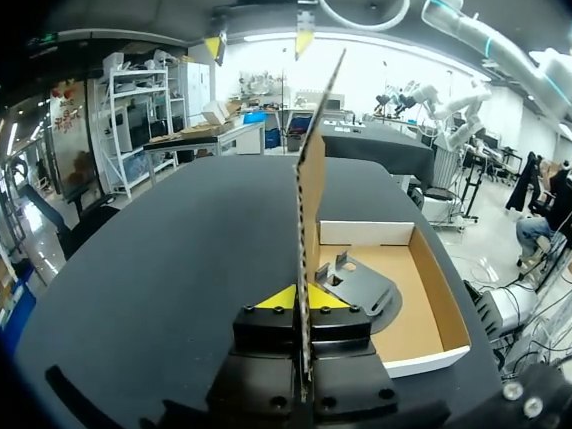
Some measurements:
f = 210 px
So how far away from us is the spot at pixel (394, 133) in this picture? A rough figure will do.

Somewhere near 135 cm.

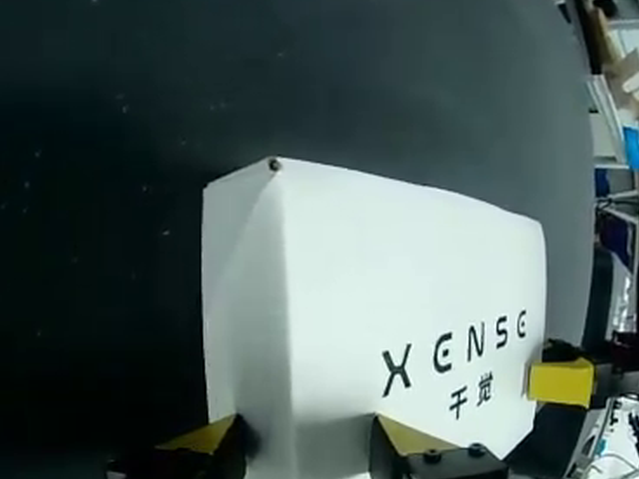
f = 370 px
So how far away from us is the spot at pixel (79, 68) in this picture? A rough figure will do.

Somewhere near 9 cm.

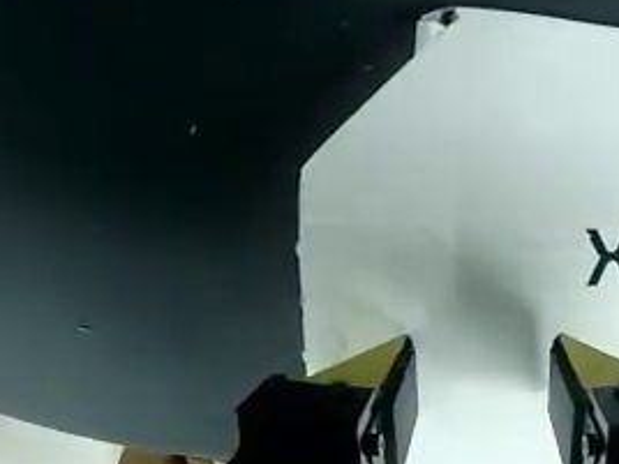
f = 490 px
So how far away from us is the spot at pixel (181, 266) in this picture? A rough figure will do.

Somewhere near 19 cm.

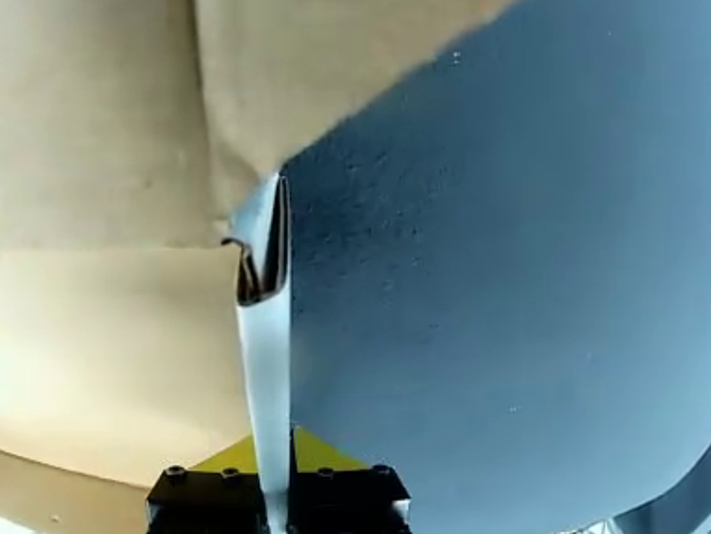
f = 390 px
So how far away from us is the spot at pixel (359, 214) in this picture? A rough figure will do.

Somewhere near 12 cm.

